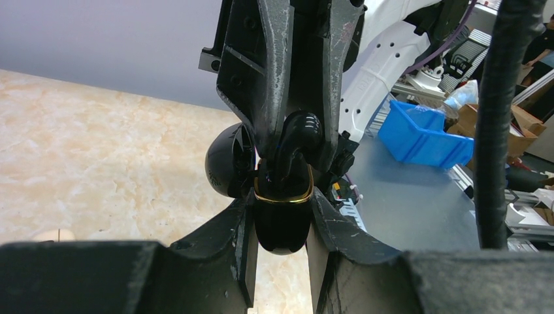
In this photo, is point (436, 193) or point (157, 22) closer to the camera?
point (157, 22)

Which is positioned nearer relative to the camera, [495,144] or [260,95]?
[495,144]

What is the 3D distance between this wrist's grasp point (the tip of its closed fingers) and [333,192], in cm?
46.3

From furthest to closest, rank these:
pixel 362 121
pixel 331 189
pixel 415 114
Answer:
pixel 415 114 > pixel 331 189 > pixel 362 121

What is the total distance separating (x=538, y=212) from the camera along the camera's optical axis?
78.7 centimetres

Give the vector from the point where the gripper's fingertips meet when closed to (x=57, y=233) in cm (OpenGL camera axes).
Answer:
(-27.4, -7.4, -19.2)

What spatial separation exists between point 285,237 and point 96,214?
39.2 cm

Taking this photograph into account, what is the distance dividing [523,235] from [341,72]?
804 millimetres

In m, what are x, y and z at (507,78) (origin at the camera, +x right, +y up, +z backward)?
(0.058, 0.020, -0.071)

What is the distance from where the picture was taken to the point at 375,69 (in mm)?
448

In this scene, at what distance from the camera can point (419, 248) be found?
54.3 cm

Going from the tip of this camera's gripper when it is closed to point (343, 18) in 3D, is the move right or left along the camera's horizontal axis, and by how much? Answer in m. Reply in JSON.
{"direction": "right", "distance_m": 0.027}

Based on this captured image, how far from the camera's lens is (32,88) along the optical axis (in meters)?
0.561

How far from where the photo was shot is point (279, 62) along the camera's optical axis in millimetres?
104

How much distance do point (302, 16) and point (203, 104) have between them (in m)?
0.671

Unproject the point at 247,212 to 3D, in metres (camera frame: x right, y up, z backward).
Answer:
(-0.013, -0.021, -0.106)

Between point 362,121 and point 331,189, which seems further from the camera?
point 331,189

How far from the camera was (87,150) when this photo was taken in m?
0.481

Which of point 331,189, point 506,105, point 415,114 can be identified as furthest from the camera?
point 415,114

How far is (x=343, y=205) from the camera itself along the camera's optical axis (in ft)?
1.889

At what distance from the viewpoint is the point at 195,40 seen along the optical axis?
0.659 m

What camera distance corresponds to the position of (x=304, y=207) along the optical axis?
0.111 meters

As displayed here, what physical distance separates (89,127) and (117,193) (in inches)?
7.11

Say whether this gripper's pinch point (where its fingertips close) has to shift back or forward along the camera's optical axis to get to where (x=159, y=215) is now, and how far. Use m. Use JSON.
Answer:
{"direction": "forward", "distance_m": 0.279}

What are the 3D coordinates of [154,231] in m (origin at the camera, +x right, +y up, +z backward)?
(-0.184, -0.108, -0.406)

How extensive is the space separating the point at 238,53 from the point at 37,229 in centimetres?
39.2

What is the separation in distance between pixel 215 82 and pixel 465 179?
76.0cm
